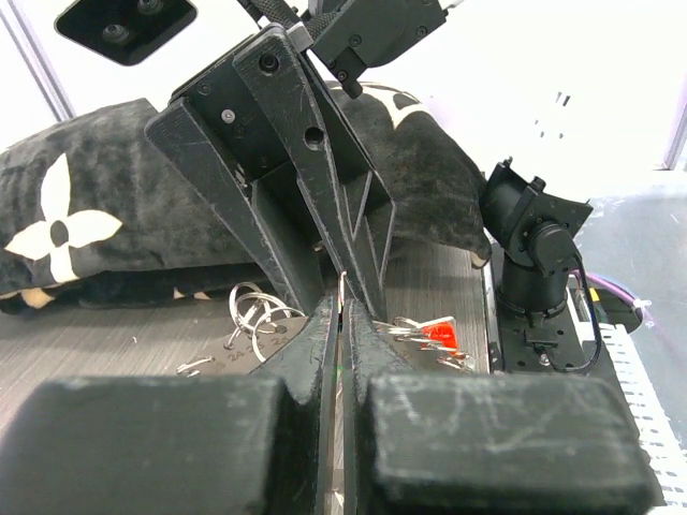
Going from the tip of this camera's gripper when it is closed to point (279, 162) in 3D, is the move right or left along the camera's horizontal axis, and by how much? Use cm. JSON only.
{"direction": "left", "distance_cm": 2.8}

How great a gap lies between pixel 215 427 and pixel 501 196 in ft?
1.244

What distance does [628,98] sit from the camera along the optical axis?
1.913 ft

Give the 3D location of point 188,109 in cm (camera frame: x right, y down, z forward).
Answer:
(-6.2, -6.0, 16.8)

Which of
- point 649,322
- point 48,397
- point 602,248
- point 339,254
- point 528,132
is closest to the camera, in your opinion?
point 48,397

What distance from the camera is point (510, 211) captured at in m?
0.361

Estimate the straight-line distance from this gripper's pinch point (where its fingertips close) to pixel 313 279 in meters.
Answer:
0.048

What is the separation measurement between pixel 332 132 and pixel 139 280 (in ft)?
1.249

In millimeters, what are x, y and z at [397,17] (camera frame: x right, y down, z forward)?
(28, -126, 218)

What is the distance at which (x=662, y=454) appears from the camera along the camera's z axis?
12.18 inches

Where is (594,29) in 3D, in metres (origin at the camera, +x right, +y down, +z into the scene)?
(0.327, -0.300, 0.544)

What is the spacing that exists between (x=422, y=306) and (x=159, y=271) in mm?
297

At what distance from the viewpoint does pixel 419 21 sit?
0.753 ft

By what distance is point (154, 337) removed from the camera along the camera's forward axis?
0.489 meters

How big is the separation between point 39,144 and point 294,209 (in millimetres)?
423

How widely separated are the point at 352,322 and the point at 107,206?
0.414m

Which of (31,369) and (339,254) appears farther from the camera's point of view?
(31,369)

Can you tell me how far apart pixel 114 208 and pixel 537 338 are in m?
0.445

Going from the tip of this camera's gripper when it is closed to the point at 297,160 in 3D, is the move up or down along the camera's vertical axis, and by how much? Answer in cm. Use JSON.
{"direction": "up", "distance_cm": 5.6}

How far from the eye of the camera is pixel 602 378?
364 millimetres

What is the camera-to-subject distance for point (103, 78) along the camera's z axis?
72.1cm

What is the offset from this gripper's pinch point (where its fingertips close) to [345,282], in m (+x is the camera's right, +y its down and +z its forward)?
(0.003, -0.008, 0.015)

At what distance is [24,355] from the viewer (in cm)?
49.5

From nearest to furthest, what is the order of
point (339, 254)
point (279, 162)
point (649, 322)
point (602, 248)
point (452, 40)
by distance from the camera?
point (339, 254)
point (279, 162)
point (649, 322)
point (602, 248)
point (452, 40)

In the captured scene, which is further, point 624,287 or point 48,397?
point 624,287

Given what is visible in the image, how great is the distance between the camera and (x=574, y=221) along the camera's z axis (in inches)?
14.00

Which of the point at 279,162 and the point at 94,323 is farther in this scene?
the point at 94,323
